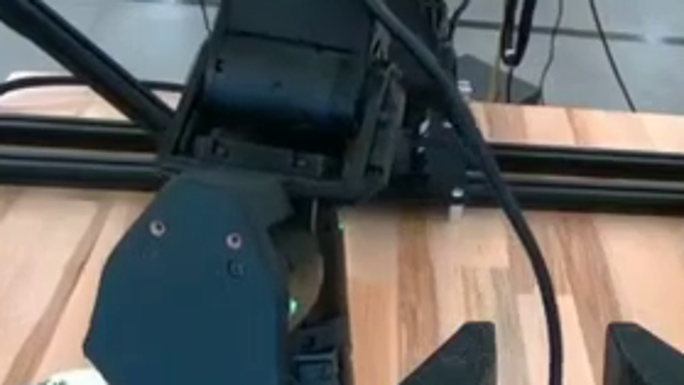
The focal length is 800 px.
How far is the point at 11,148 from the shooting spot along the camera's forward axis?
68.7 cm

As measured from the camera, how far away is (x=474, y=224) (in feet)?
2.102

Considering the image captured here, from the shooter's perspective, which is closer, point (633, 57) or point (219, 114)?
point (219, 114)

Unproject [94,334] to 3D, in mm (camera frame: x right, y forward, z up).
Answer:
(-73, 254, -43)

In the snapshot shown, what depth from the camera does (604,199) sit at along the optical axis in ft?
2.149

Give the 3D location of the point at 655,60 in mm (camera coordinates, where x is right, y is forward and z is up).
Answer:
(1153, 2800, 490)

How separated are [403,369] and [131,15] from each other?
2.524 metres

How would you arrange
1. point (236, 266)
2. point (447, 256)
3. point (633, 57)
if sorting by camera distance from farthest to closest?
point (633, 57) > point (447, 256) > point (236, 266)

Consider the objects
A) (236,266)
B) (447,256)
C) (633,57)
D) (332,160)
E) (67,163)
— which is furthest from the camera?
(633,57)

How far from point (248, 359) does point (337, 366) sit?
0.086m

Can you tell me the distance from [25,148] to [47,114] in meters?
0.051

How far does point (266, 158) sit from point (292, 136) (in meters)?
0.014

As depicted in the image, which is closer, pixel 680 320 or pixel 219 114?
pixel 219 114

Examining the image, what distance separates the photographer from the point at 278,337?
246 mm

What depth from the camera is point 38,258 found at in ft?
1.964

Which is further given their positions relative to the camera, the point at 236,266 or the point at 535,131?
the point at 535,131

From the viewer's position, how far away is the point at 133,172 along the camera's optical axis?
0.663 meters

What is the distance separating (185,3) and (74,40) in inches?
95.12

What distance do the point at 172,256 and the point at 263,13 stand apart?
0.112 m

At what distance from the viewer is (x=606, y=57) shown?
2.791 metres

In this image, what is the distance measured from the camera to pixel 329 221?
332 mm

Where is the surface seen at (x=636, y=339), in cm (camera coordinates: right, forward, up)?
(3.6, 9.3, -1.8)

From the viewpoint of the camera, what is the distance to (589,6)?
3124 mm
